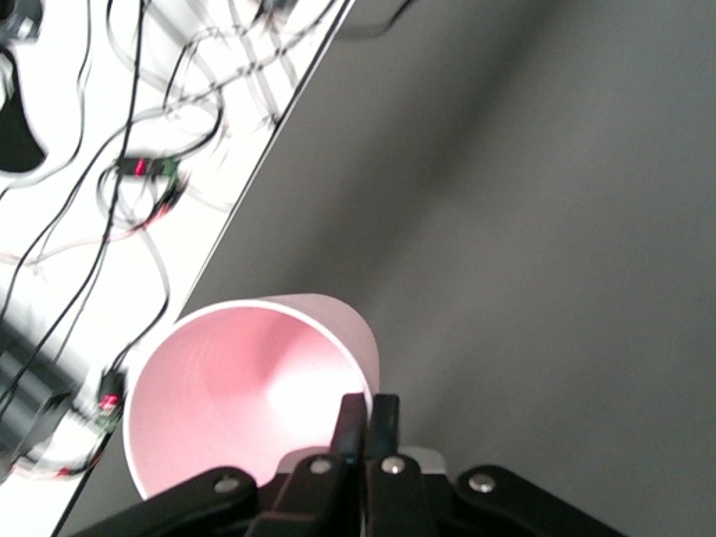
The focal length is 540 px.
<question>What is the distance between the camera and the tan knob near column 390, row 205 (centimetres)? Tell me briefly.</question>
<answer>I don't see any tan knob in this image.</answer>
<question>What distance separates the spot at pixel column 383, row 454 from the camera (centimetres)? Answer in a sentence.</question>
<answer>As far as I can tell, the spot at pixel column 383, row 454 is 13 cm from the camera.</answer>
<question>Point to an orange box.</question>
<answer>I can't answer that: there isn't an orange box in the photo.</answer>
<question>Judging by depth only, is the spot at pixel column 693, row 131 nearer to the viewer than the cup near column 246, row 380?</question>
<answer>No</answer>
